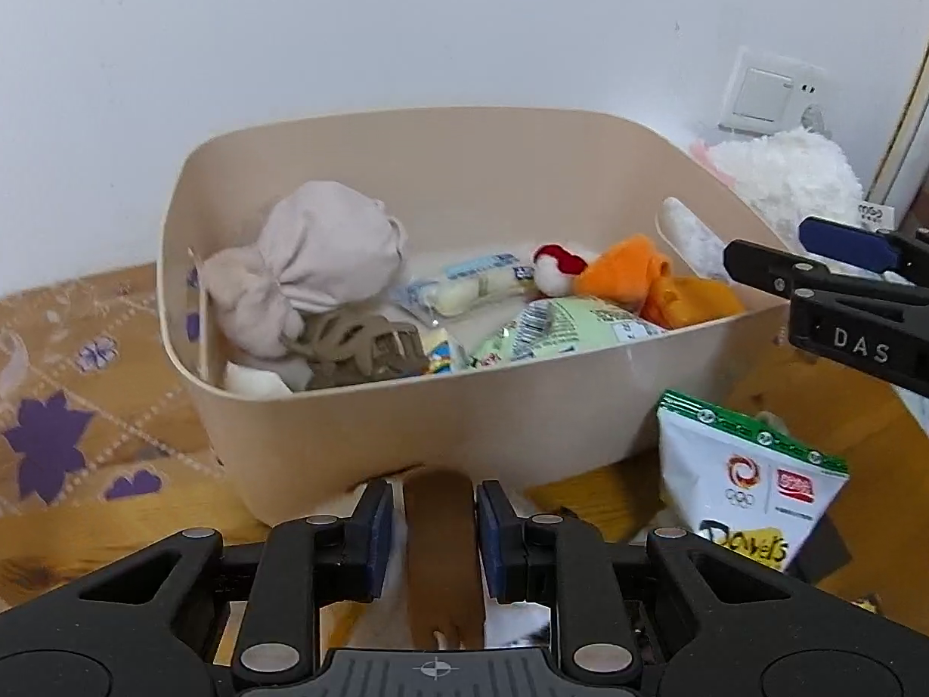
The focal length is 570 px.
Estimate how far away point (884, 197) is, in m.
0.604
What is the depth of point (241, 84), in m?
0.312
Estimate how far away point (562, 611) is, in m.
0.072
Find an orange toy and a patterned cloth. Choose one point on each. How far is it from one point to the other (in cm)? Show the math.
Orange toy: pixel (636, 277), depth ≈ 27.8 cm
Patterned cloth: pixel (38, 409), depth ≈ 28.1 cm
Difference across the image ≈ 35.1 cm
Depth difference = 28.1 - 27.8 = 0.3 cm
Total distance = √(difference across the image² + depth difference²) = √(35.1² + 0.3²) = 35.1 cm
